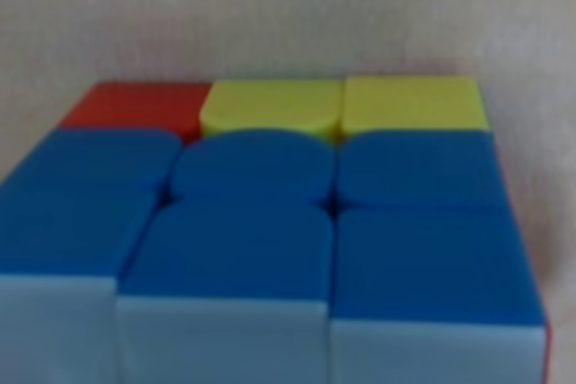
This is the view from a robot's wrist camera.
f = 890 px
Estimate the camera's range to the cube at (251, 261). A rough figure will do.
94 millimeters

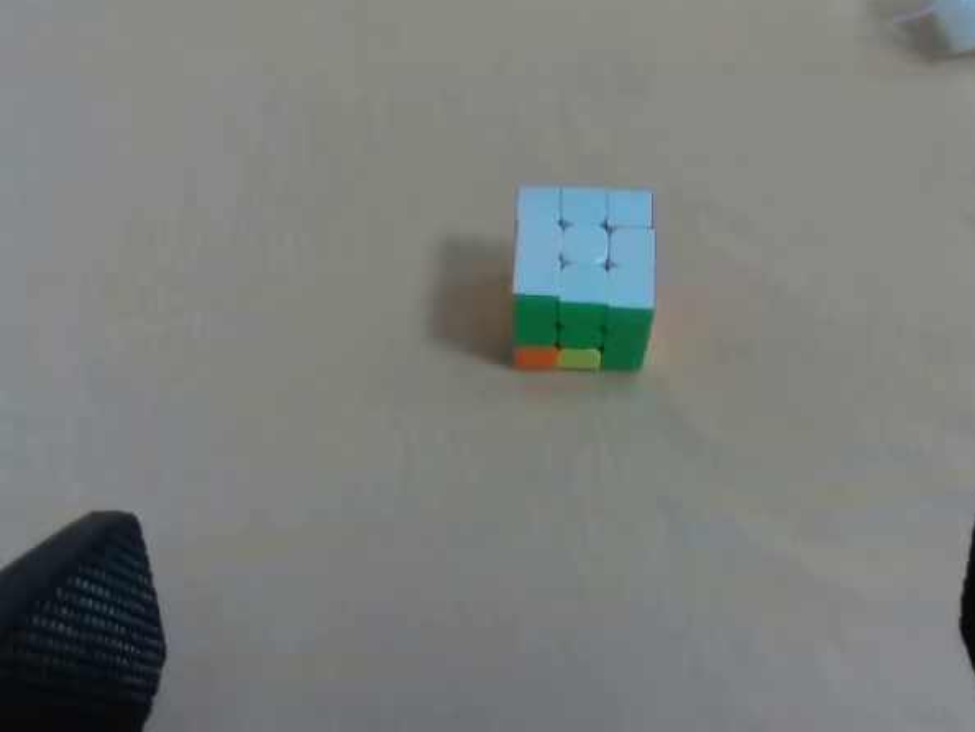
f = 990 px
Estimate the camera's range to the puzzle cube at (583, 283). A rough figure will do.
313 millimeters

